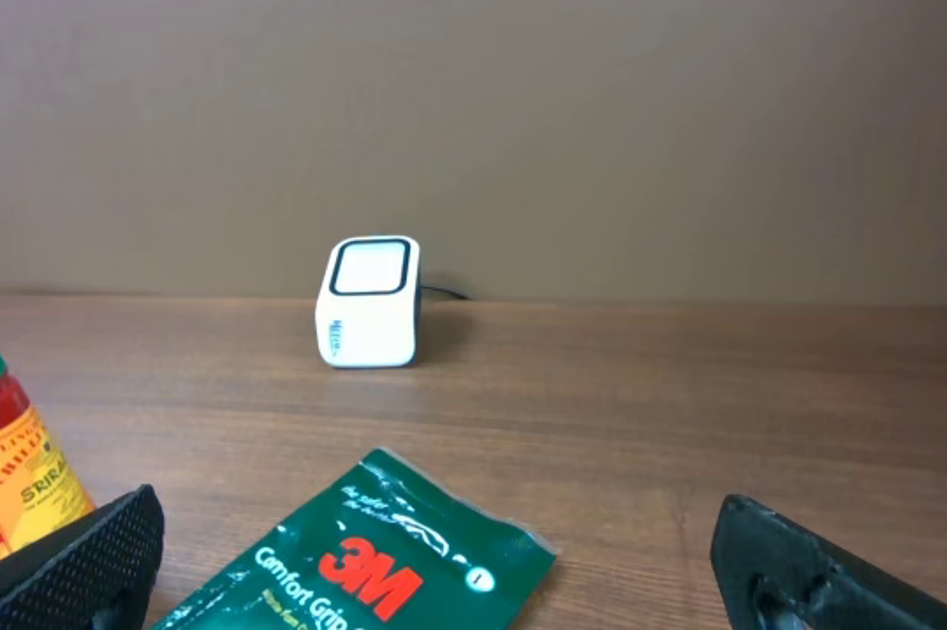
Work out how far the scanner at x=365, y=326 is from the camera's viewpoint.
about 50.5 centimetres
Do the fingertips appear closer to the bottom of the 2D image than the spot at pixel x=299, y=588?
no
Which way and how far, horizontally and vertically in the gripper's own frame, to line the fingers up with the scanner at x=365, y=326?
left: 6.7 centimetres / down: 15.1 centimetres
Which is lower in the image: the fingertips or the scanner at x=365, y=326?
the fingertips
